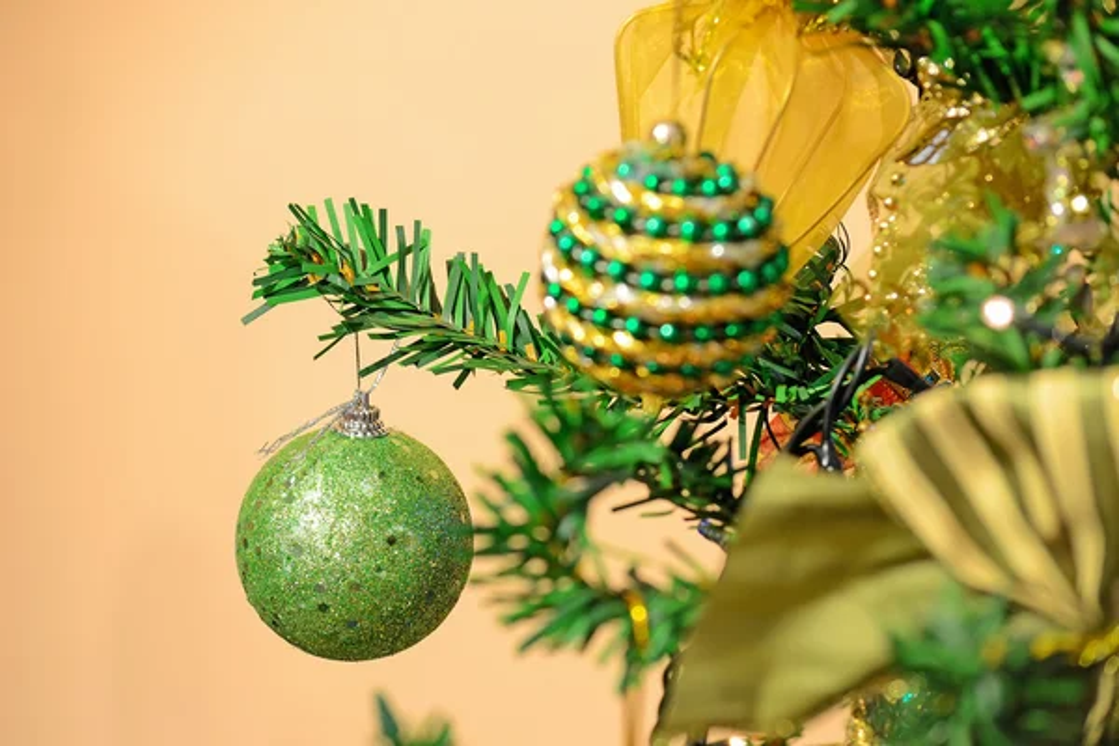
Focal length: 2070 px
- closest between the green glitter christmas ball and point (767, 94): point (767, 94)
- d(the ornament hanging loop at pixel (344, 414), the green glitter christmas ball at pixel (353, 543)): 4.5 centimetres
- depth reading for the ornament hanging loop at pixel (344, 414): 54.7 centimetres
- camera range gap point (360, 301) over point (595, 441): 15.9 centimetres
